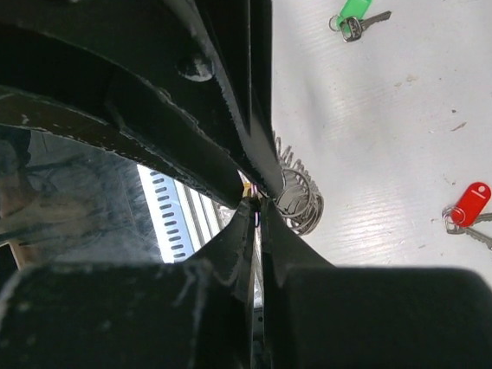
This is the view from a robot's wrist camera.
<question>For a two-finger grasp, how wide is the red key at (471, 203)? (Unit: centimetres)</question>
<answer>roughly 2.3 centimetres</answer>
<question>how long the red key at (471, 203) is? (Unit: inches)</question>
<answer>It's 1.9 inches long.</answer>
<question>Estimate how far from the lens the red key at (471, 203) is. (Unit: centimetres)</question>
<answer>Looks like 33.3 centimetres.</answer>
